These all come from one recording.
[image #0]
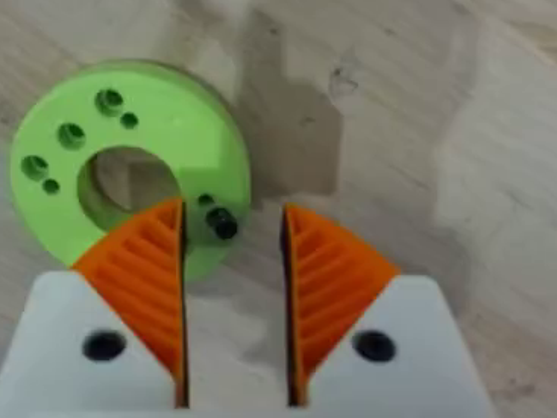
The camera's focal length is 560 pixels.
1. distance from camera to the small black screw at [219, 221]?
198 millimetres
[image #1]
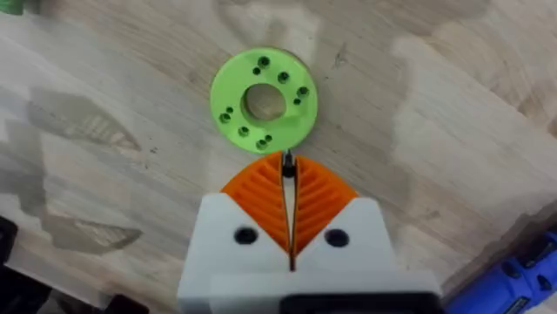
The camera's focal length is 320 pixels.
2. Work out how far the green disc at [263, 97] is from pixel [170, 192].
137 millimetres
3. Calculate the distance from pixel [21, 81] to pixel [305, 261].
308 millimetres
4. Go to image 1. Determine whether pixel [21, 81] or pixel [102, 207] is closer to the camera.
pixel [21, 81]
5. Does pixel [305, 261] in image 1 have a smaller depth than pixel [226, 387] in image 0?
yes
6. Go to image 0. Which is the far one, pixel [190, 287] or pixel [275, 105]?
pixel [190, 287]
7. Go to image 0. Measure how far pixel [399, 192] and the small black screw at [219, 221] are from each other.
74 millimetres
